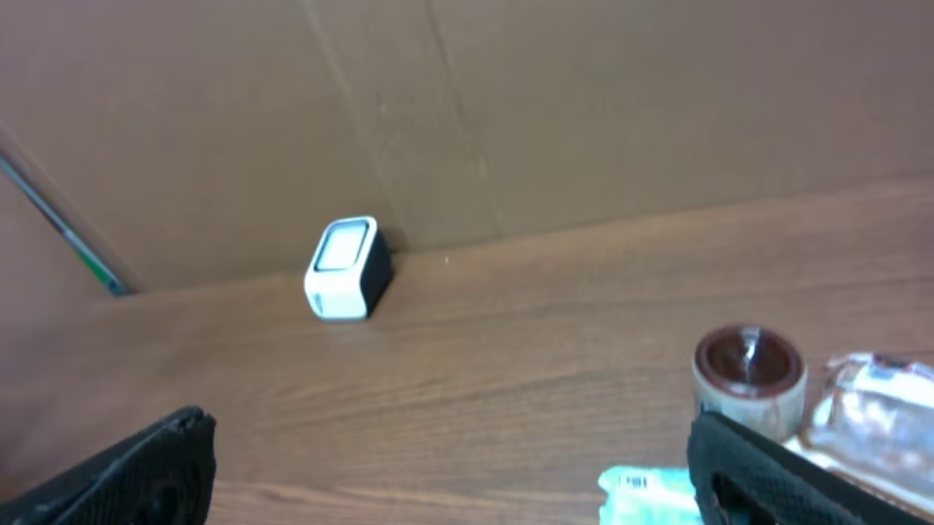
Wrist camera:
<question>Tell the distance of the fingers tips to the teal packet. Answer in cm. Return JSON.</question>
<answer>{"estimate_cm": 28.7}</answer>
